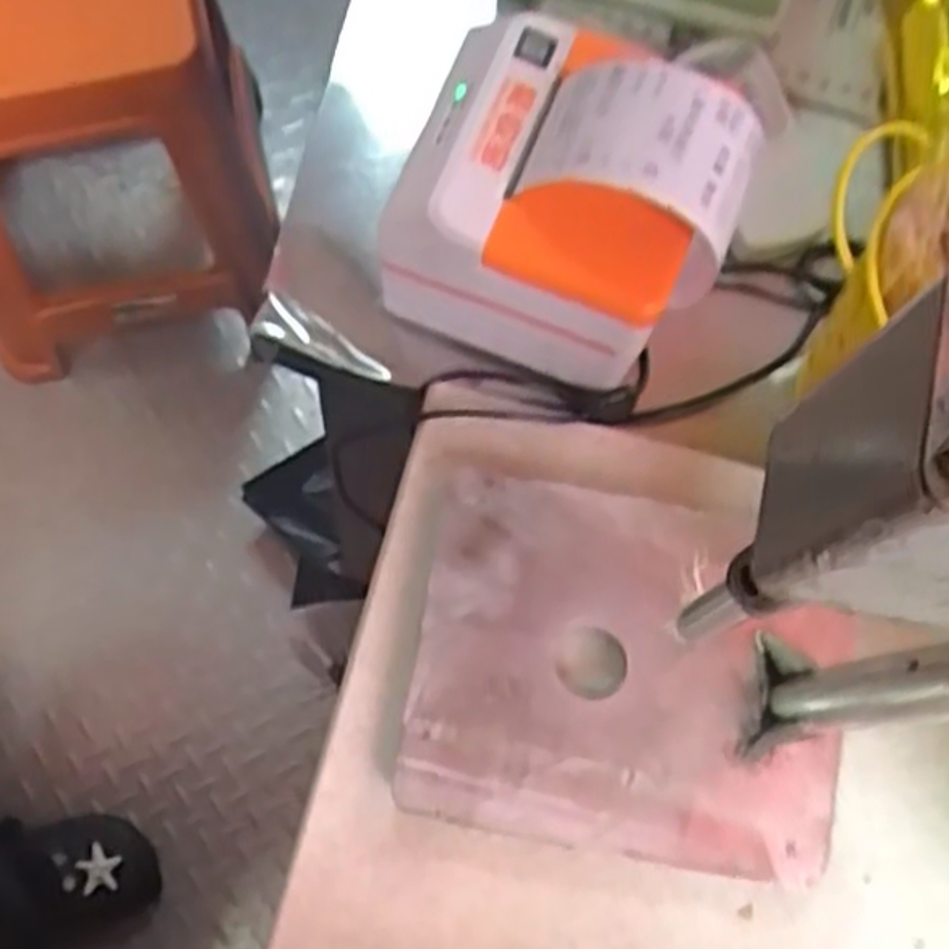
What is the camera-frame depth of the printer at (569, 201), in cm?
45.4
